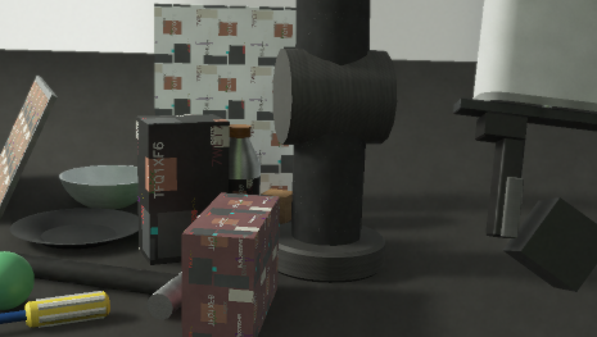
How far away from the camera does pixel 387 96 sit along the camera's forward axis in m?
0.79

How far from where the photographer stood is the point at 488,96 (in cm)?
39.0

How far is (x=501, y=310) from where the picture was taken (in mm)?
745

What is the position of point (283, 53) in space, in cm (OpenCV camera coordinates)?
(-1.7, -12.8, 80.5)

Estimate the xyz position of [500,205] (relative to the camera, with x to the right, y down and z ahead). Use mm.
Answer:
(107, 20, 387)

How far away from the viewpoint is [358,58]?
0.80 m

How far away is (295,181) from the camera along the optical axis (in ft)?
2.73

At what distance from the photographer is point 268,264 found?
70.7cm

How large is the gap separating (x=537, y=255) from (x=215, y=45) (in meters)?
0.73

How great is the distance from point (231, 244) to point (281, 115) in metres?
0.24

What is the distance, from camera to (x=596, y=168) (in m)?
1.51

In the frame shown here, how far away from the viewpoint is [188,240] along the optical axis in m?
0.62
